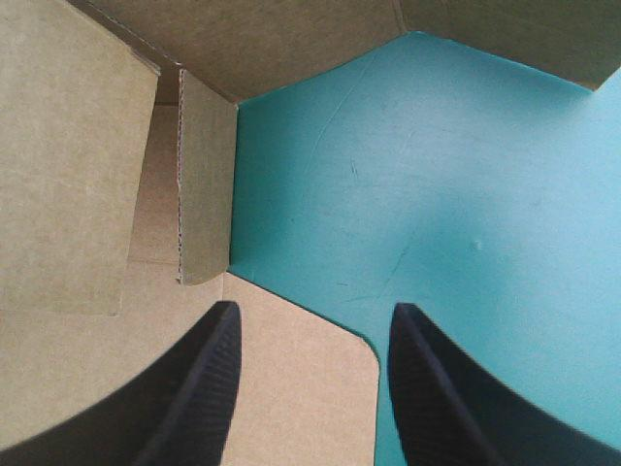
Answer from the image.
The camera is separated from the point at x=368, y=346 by 27 cm.
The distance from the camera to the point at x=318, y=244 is 27 cm.
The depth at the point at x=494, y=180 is 25 cm.
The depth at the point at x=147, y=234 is 31 cm.
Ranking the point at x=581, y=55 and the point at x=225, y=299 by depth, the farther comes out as the point at x=225, y=299.
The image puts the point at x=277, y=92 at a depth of 28 cm.
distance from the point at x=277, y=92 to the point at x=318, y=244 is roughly 9 cm
